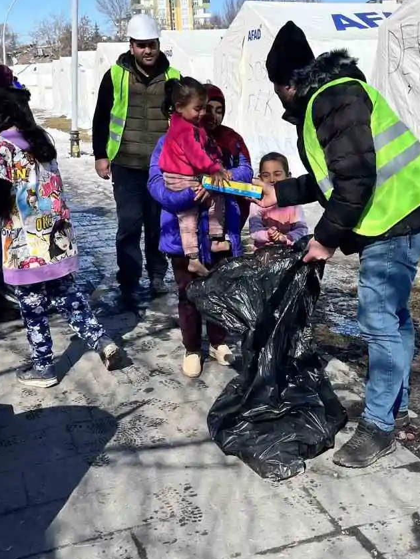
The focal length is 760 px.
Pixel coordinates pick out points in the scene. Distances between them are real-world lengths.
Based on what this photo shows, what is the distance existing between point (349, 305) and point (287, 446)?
2702 mm

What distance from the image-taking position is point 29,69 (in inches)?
1771

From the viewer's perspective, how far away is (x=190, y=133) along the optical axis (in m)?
4.02

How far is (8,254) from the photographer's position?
4135mm

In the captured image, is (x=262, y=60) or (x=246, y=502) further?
(x=262, y=60)

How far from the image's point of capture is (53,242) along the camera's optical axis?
4.16m

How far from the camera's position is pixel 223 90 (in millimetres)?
14241

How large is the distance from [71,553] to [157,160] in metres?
2.12

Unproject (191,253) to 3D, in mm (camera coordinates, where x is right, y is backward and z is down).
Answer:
(-99, -4180, -146)

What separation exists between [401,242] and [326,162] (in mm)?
475

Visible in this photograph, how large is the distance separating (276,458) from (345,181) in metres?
1.22

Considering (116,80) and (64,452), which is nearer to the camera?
(64,452)

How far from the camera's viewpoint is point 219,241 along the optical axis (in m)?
4.32

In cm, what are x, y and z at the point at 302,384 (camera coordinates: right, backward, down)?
(43, -355, 48)

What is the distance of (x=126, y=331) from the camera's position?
534cm

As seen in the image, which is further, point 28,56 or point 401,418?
point 28,56

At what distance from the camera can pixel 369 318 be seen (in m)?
3.28

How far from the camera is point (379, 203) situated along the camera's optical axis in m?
3.11

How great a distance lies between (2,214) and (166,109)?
108 centimetres

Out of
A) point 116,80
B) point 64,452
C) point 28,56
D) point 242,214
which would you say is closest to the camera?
point 64,452

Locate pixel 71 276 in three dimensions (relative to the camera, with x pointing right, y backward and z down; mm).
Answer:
(-768, -4359, -27)

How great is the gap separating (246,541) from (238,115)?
451 inches

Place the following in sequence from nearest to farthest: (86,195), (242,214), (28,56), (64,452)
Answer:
(64,452) → (242,214) → (86,195) → (28,56)
